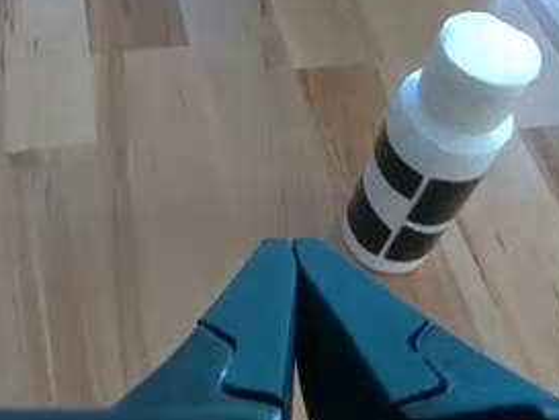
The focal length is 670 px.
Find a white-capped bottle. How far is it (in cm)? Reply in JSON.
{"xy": [445, 134], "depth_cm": 18.2}
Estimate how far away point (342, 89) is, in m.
0.293
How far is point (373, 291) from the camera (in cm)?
8.3
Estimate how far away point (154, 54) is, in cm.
29.3
